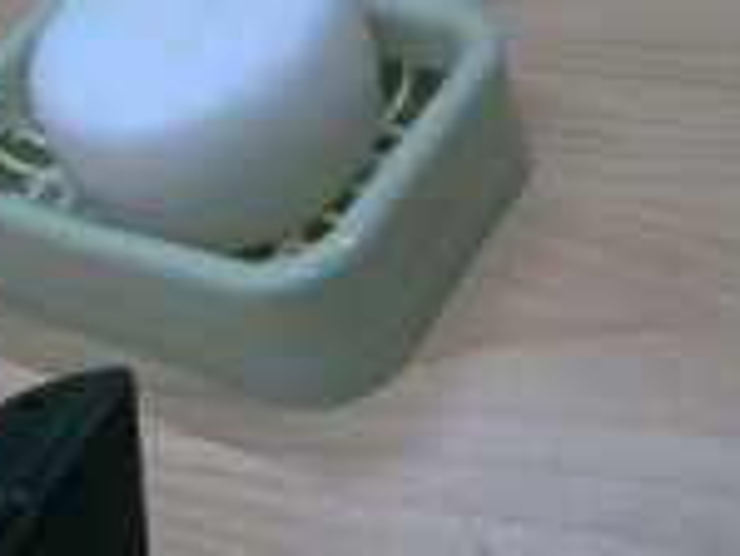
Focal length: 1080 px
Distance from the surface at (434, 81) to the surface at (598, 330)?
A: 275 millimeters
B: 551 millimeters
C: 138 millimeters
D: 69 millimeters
D
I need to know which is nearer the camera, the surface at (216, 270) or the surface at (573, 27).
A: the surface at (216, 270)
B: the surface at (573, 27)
A
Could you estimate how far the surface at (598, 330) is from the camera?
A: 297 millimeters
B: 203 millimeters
B
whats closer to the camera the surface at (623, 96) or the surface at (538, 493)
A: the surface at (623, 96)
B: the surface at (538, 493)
B
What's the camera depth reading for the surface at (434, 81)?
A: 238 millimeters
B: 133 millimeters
A
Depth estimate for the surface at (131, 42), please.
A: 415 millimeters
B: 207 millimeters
B
